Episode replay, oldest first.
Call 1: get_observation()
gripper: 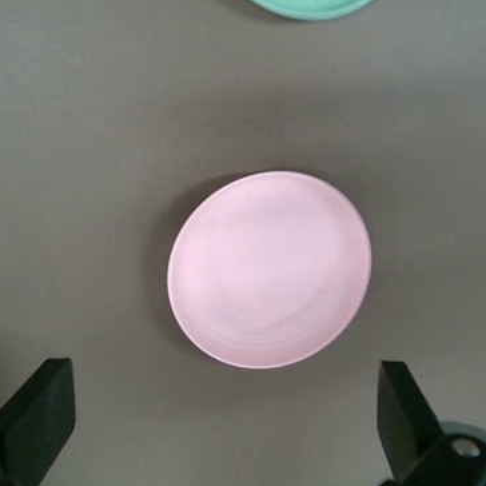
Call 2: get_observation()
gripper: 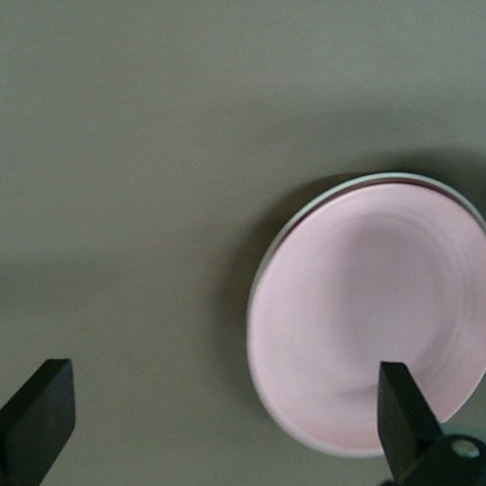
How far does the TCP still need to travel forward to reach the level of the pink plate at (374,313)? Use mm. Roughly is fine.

Approx. 208 mm

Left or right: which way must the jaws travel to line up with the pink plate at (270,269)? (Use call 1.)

Right

